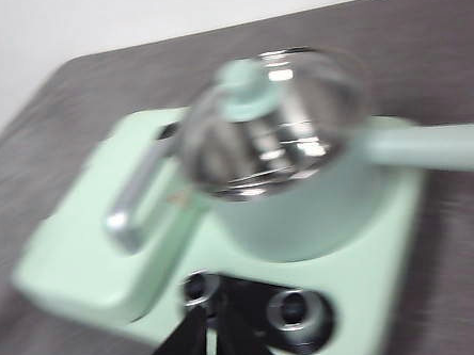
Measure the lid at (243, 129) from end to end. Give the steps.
Physical size ≈ 14.6 cm
Opposite edges: (177, 146), (364, 99)
Apparent size = √((364 − 177)² + (146 − 99)²) = 193 px
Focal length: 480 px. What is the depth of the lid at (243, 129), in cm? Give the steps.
Depth = focal length × physical size ÷ apparent size = 480 × 14.6 ÷ 193 = 36.3 cm
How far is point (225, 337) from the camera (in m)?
0.10
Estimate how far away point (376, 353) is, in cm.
31.7
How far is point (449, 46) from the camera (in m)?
0.54
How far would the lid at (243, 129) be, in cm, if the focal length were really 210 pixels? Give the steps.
Depth = focal length × physical size ÷ apparent size = 210 × 14.6 ÷ 193 = 15.9 cm
